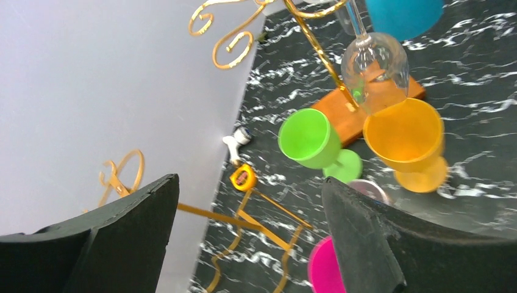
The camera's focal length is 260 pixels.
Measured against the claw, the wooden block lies right.
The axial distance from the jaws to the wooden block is 29.2 centimetres.
